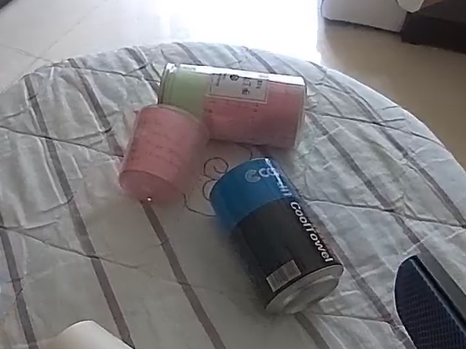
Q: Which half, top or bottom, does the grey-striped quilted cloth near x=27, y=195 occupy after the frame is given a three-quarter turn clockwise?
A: bottom
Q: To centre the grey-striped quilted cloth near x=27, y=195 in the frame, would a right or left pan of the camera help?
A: left
